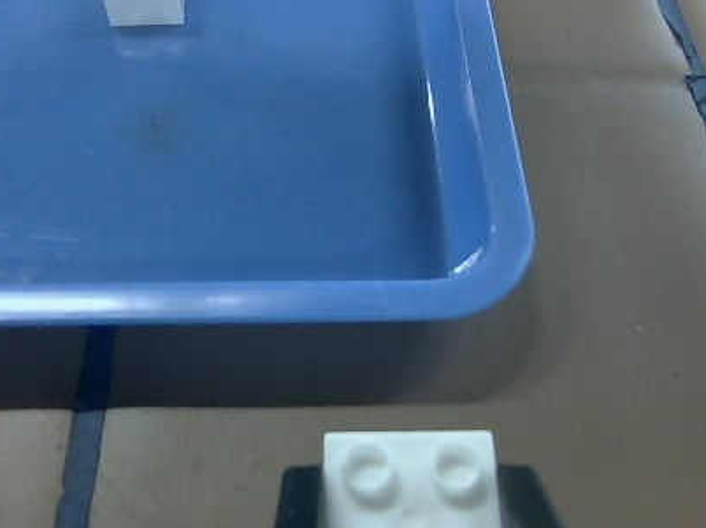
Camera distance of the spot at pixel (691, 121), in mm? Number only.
339
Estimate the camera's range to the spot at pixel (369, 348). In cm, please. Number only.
27.5
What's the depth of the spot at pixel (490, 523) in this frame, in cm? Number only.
14.7
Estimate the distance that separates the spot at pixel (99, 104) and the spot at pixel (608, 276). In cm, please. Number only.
21.0
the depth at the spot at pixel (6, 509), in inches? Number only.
9.6
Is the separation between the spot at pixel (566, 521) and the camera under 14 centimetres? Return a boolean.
false
